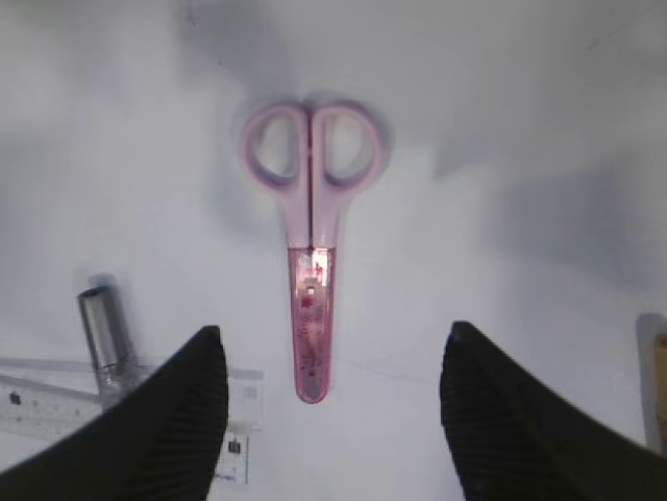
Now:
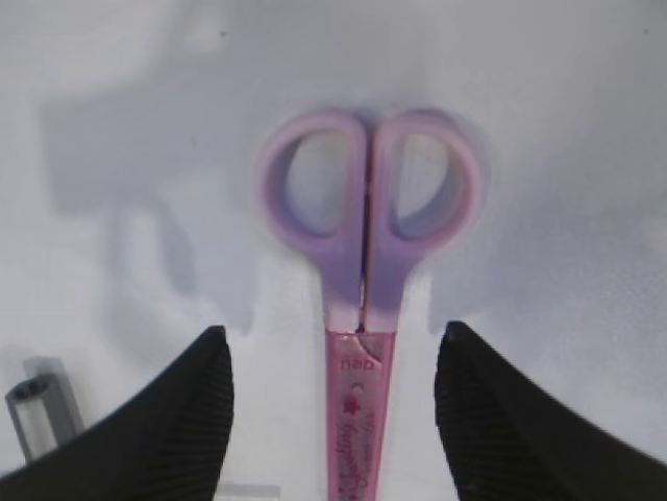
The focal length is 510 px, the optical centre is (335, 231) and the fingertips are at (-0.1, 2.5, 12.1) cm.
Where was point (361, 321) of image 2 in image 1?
[310, 241]
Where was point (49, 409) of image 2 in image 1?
[106, 306]
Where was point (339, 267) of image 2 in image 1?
[294, 205]
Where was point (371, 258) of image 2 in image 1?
[314, 198]
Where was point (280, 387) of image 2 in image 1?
[259, 292]
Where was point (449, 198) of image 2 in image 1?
[363, 157]
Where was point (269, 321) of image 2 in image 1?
[247, 241]
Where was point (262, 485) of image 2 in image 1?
[252, 371]
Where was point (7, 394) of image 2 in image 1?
[78, 295]
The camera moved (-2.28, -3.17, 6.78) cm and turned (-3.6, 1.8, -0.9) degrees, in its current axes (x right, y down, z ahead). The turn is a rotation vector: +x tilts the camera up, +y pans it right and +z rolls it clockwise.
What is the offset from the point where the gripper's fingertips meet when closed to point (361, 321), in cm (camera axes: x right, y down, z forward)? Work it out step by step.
Match in image 1: (310, 241)
Lens distortion: small
Without the rotation = (310, 241) rotated by (3.6, -1.8, 0.9) degrees = (294, 208)
Disparity in y = 208 - 321 = -113 px
Pixels from centre = 208 - 231 = -23 px
Depth = (focal length × move down - pixels from centre × move ahead) / disparity = (510 × (-3.17) - (-23) × 6.78) / (-113) = (-1616.7 - (-155.94)) / (-113) = -1460.76 / (-113) = 12.9 cm
Right of the camera = (x - centre x) × depth / focal length = (361 - 335) × 12.9 / 510 = 0.7 cm
Down from the camera = (y - centre y) × depth / focal length = (321 - 231) × 12.9 / 510 = 2.3 cm
Offset = (right, down, depth) - fingertips = (0.7, 2.3, 12.9) - (-0.1, 2.5, 12.1) = (0.8, -0.2, 0.8) cm
Would closing now pinch that exact spot? maybe
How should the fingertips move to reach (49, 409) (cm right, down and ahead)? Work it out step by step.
Match in image 1: (106, 306)
Lens distortion: small
Without the rotation = (106, 306) rotated by (3.6, -1.8, 0.9) degrees = (87, 271)
Disparity in y = 271 - 409 = -138 px
Pixels from centre = 271 - 231 = 40 px
Depth = (focal length × move down - pixels from centre × move ahead) / disparity = (510 × (-3.17) - 40 × 6.78) / (-138) = (-1616.7 - 271.2) / (-138) = -1887.9 / (-138) = 13.7 cm
Right of the camera = (x - centre x) × depth / focal length = (49 - 335) × 13.7 / 510 = -7.7 cm
Down from the camera = (y - centre y) × depth / focal length = (409 - 231) × 13.7 / 510 = 4.8 cm
Offset = (right, down, depth) - fingertips = (-7.7, 4.8, 13.7) - (-0.1, 2.5, 12.1) = (-7.6, 2.3, 1.6) cm
Would closing now pinch that exact spot? no
